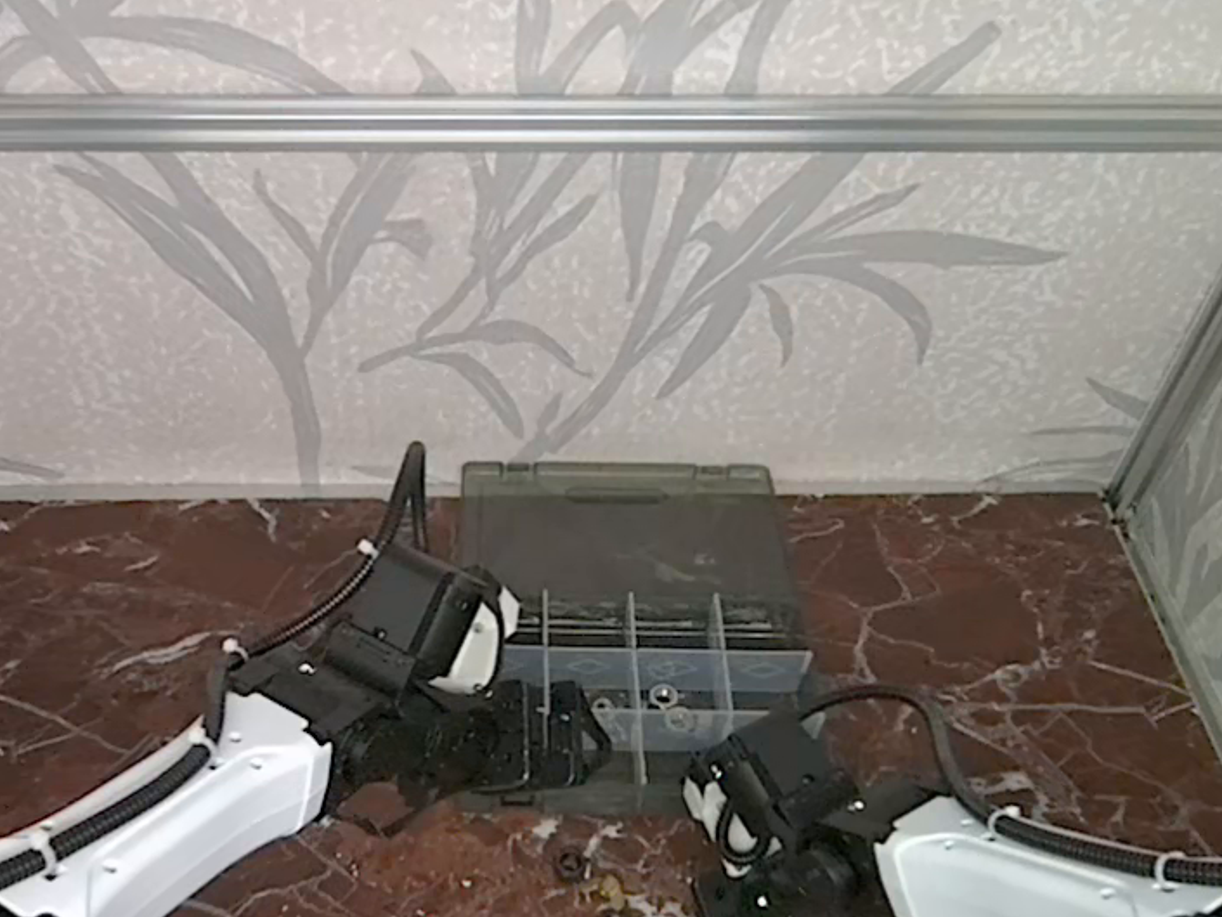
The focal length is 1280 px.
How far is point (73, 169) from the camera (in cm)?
101.4
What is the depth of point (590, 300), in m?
1.124
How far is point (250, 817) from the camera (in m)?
0.586
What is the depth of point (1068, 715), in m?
1.083
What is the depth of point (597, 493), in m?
1.244
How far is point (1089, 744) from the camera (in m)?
1.063
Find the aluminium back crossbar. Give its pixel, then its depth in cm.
(578, 125), 99.0 cm
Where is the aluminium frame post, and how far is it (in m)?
(1209, 340), 1.114 m
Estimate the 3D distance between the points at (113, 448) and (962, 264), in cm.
79.7
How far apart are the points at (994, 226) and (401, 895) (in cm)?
73.5
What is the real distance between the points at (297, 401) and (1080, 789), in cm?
76.3
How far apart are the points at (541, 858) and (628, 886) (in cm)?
7.0
